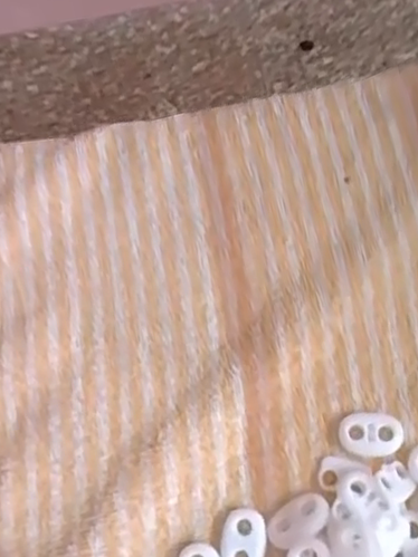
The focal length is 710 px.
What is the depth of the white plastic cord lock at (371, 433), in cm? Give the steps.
Opposite edges: (338, 436), (404, 436)
Physical span ≈ 2.3 cm
Apparent span = 404 - 338 = 66 px
Depth = focal length · physical span / apparent span = 710 · 2.3 / 66 = 24.7 cm
